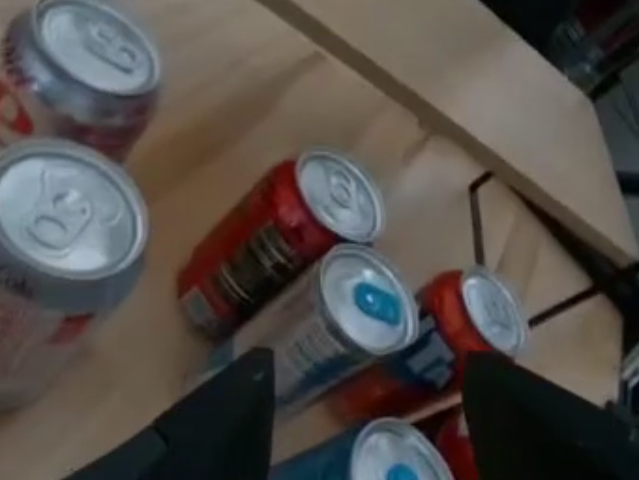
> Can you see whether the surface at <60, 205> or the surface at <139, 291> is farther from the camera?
The surface at <139, 291>
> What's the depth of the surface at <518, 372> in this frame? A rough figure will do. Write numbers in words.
Nine centimetres
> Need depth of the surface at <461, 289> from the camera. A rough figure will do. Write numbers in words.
Thirty-two centimetres
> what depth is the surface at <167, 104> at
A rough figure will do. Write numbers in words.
Forty-four centimetres
